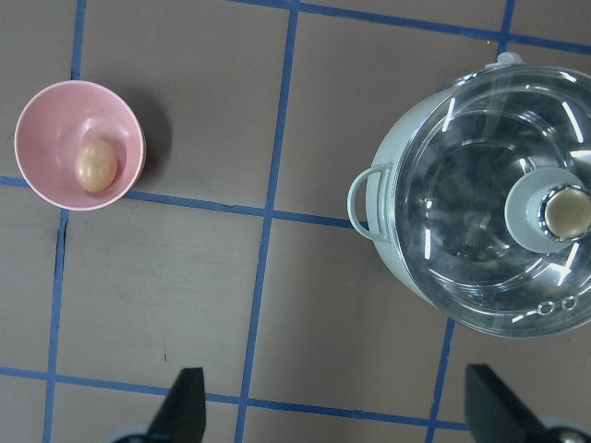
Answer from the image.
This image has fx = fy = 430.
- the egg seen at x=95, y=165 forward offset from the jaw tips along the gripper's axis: 13 in
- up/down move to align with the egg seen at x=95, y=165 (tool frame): Up: 3 in
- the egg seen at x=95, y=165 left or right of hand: Left
